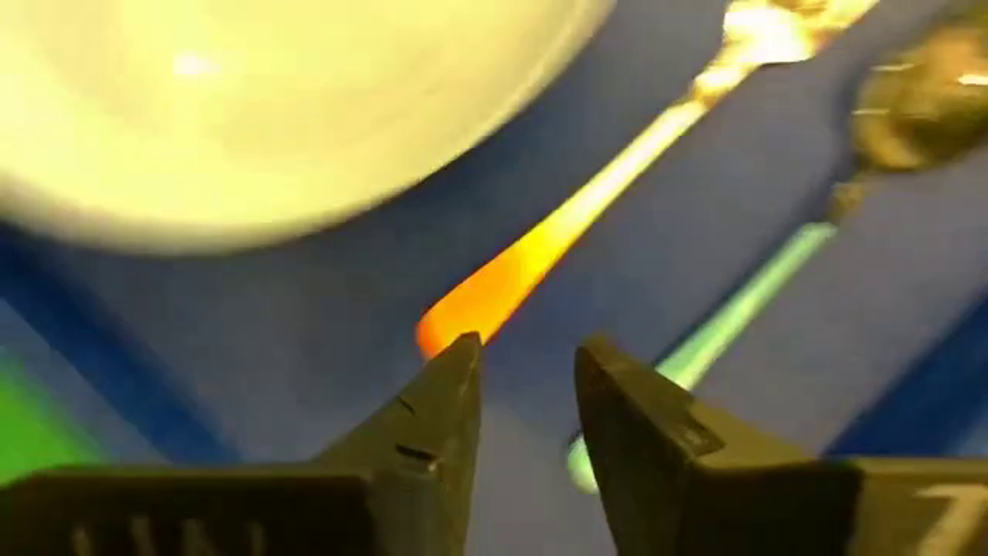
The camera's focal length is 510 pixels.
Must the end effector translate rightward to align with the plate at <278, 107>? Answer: no
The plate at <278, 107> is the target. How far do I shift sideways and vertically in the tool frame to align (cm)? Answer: left: 8.0cm / up: 5.0cm
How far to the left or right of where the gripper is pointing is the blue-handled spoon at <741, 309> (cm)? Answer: right: 6.9cm
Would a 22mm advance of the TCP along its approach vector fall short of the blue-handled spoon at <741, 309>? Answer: yes
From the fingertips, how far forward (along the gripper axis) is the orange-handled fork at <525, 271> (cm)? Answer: 5.5cm
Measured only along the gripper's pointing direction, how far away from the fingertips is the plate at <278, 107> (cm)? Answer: 7.8cm
